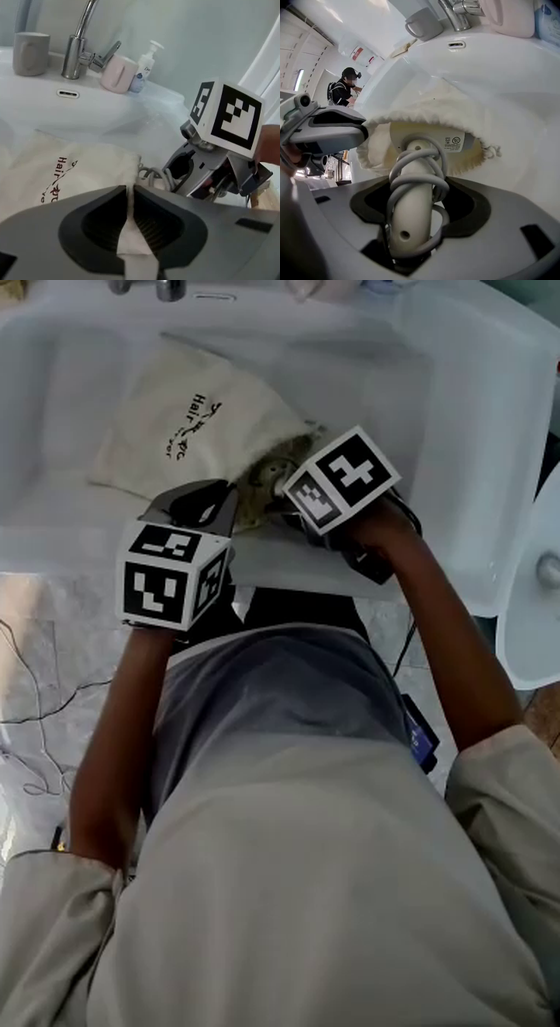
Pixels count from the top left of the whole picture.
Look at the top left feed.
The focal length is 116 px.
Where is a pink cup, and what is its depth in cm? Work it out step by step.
Location: (118, 74)
Edge pixels: (111, 91), (125, 57)
Span in pixels = √((125 − 111)² + (91 − 57)²) = 37 px
True span ≈ 9.4 cm
Distance from the camera = focal length × true span / span in pixels = 116 × 9.4 / 37 = 29.5 cm
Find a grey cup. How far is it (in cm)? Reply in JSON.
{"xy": [31, 52], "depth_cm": 17.3}
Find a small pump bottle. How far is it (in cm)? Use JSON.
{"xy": [143, 65], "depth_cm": 32.0}
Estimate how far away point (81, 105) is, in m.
0.294
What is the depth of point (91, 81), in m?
0.308
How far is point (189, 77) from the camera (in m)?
0.619
